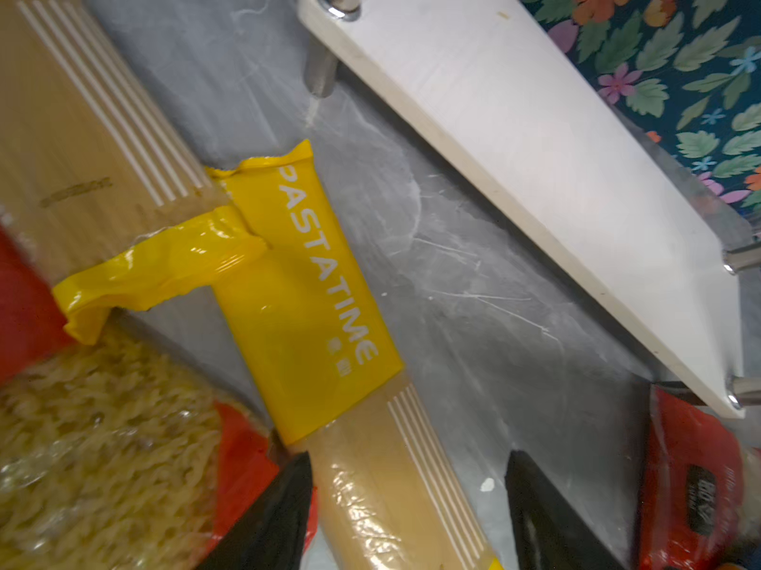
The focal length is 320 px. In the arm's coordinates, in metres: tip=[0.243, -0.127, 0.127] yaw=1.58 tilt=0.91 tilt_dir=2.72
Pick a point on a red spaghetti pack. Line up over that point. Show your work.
Red spaghetti pack: pixel (712, 481)
Where the gripper would land: (328, 444)
Gap right in the picture ≈ 0.337 m
Gap up in the picture ≈ -0.043 m
Picture right, in the arm's axes = (cos(yaw), sin(yaw)) = (cos(1.58), sin(1.58)) = (-0.009, 1.000)
Picture up, in the arm's axes = (-sin(yaw), cos(yaw)) = (-1.000, -0.009)
Move = gap right × picture right + gap up × picture up = 0.337 × (-0.009, 1.000) + (-0.043) × (-1.000, -0.009) = (0.040, 0.337) m
Goal = tip + move = (0.243, -0.127) + (0.040, 0.337) = (0.283, 0.210) m
Length of the move = √(0.040² + 0.337²) = 0.339 m
Already lined up (within 0.02 m)? 0.339 ≥ 0.02, so no
